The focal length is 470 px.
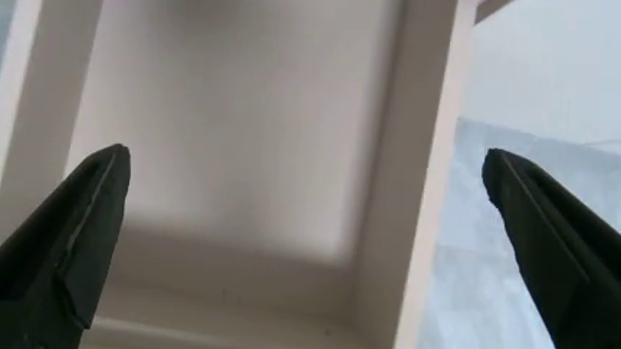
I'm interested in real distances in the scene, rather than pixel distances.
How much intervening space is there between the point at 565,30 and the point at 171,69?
38.7 centimetres

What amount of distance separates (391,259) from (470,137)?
0.555 metres

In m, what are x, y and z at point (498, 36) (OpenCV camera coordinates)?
(0.192, -0.142, 0.496)

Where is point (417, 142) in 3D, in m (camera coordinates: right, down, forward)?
(0.096, -0.029, 0.433)

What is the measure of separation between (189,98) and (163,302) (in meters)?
0.209

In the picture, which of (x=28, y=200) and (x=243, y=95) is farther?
(x=243, y=95)

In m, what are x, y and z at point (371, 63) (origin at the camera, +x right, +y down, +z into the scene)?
(0.068, -0.124, 0.532)

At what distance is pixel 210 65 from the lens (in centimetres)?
49.5

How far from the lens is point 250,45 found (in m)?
0.504

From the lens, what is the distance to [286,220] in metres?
0.502

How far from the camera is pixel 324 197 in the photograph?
0.511 metres

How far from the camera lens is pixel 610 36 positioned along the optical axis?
0.455 metres

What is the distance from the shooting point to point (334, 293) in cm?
50.6

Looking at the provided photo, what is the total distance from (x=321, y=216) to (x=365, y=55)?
18.6 cm

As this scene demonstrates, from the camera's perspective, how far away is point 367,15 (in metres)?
0.528

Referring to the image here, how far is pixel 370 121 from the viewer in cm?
53.0

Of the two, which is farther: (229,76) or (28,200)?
(229,76)

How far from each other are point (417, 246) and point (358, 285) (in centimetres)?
11.3

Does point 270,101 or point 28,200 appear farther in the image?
point 270,101

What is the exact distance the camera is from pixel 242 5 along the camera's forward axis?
1.639 ft

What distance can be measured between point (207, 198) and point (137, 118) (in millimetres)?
111
